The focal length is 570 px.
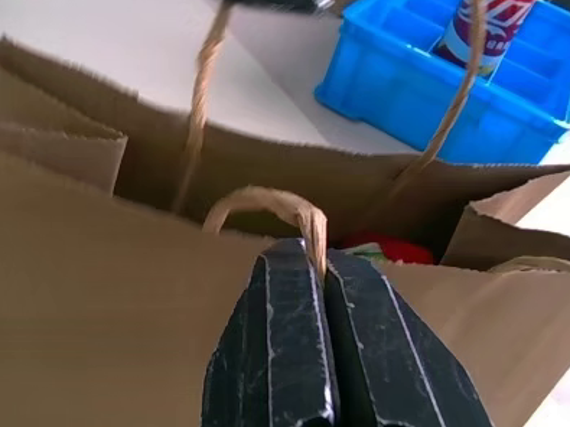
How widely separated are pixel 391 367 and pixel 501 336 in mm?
128

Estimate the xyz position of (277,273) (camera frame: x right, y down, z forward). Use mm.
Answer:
(-1, 8, 78)

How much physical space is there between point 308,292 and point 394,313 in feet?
0.037

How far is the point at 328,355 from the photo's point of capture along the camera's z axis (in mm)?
66

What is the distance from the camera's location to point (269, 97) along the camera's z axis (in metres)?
0.497

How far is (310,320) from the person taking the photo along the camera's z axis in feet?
0.228

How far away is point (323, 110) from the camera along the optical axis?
51.9 centimetres

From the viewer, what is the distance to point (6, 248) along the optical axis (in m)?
0.124

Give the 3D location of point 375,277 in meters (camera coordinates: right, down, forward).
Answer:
(0.012, 0.009, 0.080)

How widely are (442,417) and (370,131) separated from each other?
0.472m

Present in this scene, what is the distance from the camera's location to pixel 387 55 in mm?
471

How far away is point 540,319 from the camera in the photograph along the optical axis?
177 millimetres

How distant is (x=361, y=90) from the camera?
496mm

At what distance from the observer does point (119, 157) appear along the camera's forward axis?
0.422ft

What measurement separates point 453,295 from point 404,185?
56 millimetres

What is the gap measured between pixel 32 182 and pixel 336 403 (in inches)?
3.25

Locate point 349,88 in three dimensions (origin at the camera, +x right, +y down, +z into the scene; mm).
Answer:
(57, -110, 500)
